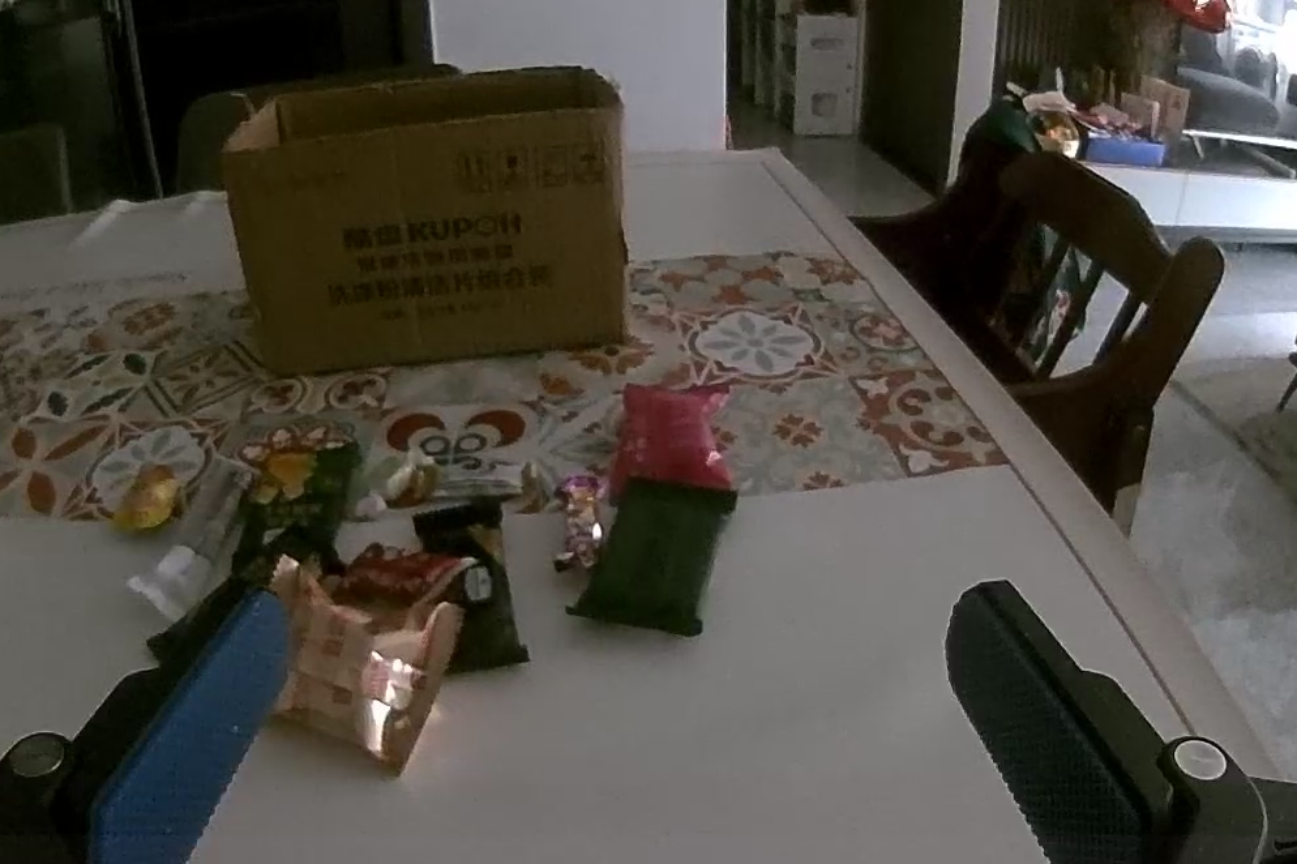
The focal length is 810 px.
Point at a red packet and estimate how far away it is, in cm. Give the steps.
Location: (670, 436)
Edge pixels: (619, 441), (716, 435)
Apparent span = sqrt((716 - 619)**2 + (441 - 435)**2) = 97 px
Real span ~ 4.6 cm
Depth = focal length * real span / apparent span = 810 * 4.6 / 97 = 38.4 cm
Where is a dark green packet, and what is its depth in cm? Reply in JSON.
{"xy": [656, 554], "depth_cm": 32.1}
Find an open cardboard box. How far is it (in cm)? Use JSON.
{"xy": [432, 231], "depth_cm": 43.8}
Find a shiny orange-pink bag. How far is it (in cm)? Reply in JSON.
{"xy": [367, 662], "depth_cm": 24.9}
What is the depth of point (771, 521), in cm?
35.6
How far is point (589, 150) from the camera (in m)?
0.431
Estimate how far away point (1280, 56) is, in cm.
225.6
